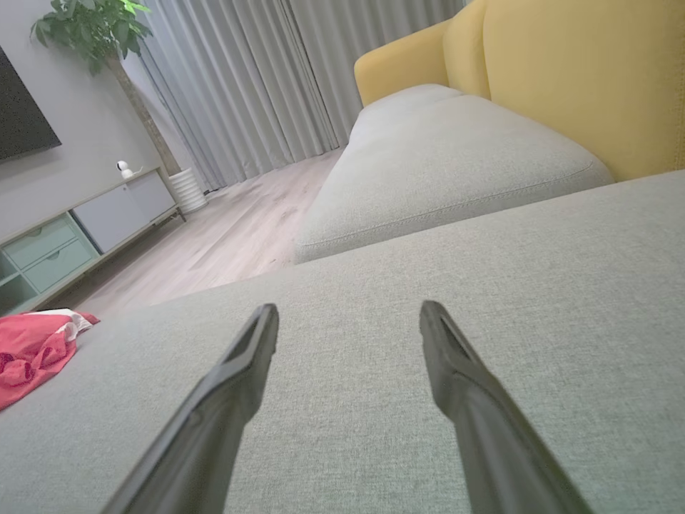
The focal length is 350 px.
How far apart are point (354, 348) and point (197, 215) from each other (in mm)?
3203

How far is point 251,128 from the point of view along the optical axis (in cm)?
379.0

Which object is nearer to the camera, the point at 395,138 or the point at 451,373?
the point at 451,373

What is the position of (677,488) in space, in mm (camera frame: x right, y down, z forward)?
(136, 93, 127)

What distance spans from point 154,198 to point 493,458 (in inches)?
125.25

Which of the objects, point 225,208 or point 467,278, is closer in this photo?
point 467,278

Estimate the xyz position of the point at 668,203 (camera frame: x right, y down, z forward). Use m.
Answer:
(0.289, -0.048, 0.306)

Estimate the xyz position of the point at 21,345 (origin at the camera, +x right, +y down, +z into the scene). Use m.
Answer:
(-0.430, 0.118, 0.449)

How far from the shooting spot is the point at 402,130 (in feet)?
3.488

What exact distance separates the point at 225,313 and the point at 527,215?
0.350m

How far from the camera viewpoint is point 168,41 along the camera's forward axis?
3.483m

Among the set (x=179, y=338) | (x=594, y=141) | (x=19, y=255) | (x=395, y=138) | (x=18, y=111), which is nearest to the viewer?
(x=179, y=338)

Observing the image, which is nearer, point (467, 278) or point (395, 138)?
point (467, 278)

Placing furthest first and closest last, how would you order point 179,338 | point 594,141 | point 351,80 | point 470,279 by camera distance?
point 351,80 > point 594,141 > point 179,338 > point 470,279

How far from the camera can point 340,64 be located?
341.9 cm

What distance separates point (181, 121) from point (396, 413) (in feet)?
14.132

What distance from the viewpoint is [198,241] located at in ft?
7.738

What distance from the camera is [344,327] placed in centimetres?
28.5

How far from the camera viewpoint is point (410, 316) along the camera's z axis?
0.889 ft

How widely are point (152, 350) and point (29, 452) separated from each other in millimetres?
133

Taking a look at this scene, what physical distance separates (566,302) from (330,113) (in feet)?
12.116

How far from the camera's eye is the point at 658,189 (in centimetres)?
34.0

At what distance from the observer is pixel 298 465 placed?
192 mm
